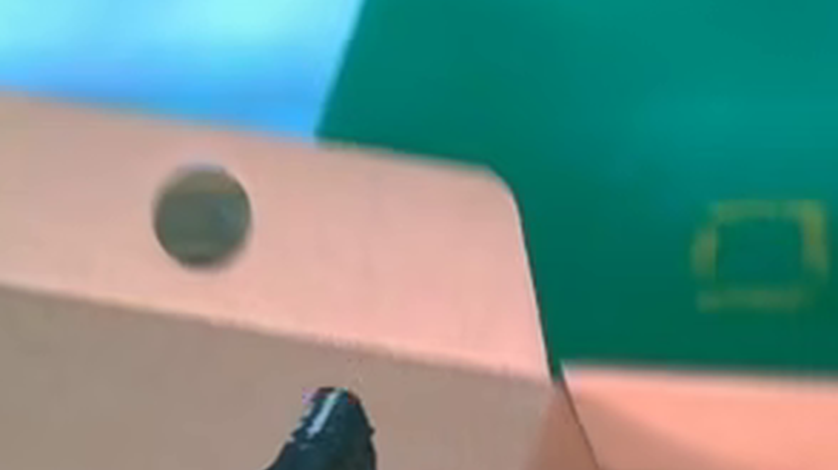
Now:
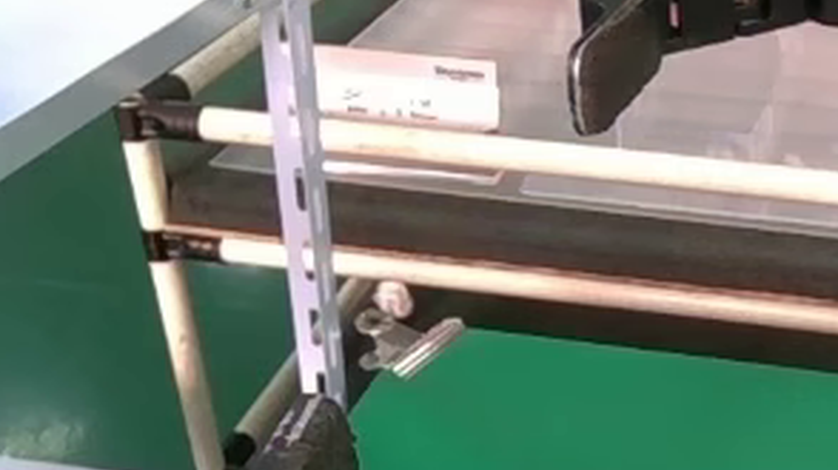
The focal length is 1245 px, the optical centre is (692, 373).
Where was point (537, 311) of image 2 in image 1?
out of view
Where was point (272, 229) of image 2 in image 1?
out of view
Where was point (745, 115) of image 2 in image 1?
out of view
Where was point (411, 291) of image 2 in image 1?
out of view
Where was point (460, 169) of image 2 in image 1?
out of view
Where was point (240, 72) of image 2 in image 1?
out of view
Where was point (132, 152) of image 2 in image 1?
out of view
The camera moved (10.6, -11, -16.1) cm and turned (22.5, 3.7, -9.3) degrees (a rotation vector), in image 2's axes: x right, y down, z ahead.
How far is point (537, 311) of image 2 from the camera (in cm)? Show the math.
Match in image 1: out of view, so can't triangulate
Estimated depth ~ 110.2 cm
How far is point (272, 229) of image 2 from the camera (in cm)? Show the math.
Match in image 1: out of view, so can't triangulate
Estimated depth ~ 109.2 cm
